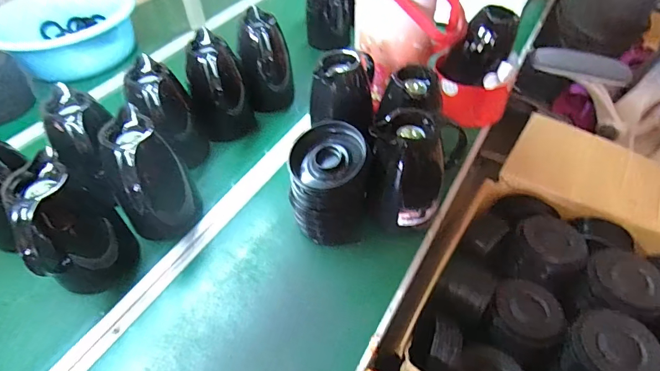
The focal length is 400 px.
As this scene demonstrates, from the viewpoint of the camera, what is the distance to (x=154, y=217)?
2.271 feet

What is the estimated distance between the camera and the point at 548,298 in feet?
2.198

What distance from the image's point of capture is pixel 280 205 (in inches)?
29.32

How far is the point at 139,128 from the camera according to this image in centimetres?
62.9

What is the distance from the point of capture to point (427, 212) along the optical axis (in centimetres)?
65.7

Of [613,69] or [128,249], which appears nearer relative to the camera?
[128,249]

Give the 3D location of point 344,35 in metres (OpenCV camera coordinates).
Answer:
(0.042, -0.424, 1.121)

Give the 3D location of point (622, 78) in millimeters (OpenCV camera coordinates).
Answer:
(796, -291, 1077)

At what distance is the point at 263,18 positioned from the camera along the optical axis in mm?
873

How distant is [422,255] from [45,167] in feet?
1.920

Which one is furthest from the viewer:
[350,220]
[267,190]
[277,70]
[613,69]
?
[613,69]

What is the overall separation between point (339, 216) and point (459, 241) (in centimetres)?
23.0

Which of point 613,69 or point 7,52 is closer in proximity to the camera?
point 7,52

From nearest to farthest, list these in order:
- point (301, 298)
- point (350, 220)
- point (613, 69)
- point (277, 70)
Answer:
point (301, 298) < point (350, 220) < point (277, 70) < point (613, 69)

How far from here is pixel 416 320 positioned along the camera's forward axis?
0.620m

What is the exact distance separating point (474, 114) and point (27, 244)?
831mm

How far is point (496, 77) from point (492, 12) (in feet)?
0.412

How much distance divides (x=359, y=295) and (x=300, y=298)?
0.306 ft

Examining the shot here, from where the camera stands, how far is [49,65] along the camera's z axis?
39.26 inches

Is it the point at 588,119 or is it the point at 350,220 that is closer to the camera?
the point at 350,220

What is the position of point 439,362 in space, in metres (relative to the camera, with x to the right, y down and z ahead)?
(0.165, 0.267, 0.596)

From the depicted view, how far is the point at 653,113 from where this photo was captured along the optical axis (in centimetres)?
125.0

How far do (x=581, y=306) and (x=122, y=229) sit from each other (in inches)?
31.47
